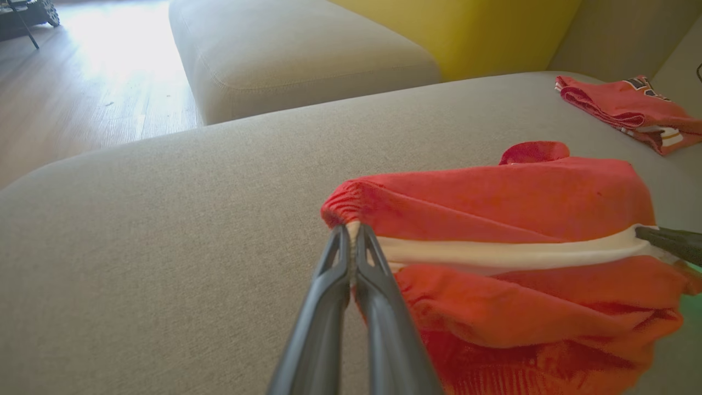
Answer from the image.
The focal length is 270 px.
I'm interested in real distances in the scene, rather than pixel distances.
distance from pixel <465, 205> to pixel <481, 151> is roughly 0.182 m
distance from pixel <547, 287> to pixel <371, 124> is roughly 0.252 m
distance from pixel <389, 74> to pixel <91, 136> is roughly 1.092 m
Looking through the camera, pixel <371, 124> is about 0.336 m away.
